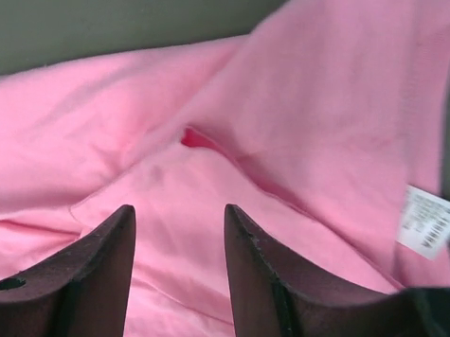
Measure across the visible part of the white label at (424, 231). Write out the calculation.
Real size: about 3.1 cm
Opposite edges: (416, 252), (440, 197)
Size in the image = sqrt((440 - 416)^2 + (252 - 197)^2) = 60 px
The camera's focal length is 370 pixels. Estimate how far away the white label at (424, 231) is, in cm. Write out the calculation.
Distance = focal length * real size / size in the image = 370 * 3.1 / 60 = 19.1 cm
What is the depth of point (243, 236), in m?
0.108
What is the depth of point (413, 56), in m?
0.149
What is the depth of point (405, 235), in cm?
18.9
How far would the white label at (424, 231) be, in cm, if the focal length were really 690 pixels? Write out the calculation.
Distance = focal length * real size / size in the image = 690 * 3.1 / 60 = 35.6 cm
